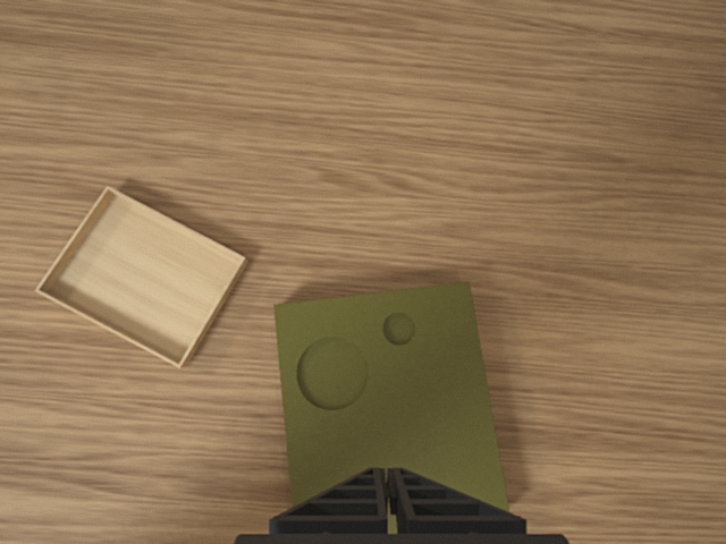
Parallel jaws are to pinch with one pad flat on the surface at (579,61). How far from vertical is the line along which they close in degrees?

0

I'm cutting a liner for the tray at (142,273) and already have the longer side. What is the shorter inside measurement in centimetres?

9.1

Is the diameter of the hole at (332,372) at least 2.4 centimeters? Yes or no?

yes

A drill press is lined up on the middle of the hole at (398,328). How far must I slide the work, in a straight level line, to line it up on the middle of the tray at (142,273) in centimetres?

19.9

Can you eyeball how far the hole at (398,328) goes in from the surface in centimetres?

0.5

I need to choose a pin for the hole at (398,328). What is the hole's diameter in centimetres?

2.5

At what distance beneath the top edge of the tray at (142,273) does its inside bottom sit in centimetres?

1.1

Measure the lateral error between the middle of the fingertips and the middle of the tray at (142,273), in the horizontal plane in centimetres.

19.4

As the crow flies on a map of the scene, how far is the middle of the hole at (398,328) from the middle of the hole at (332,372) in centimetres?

5.9

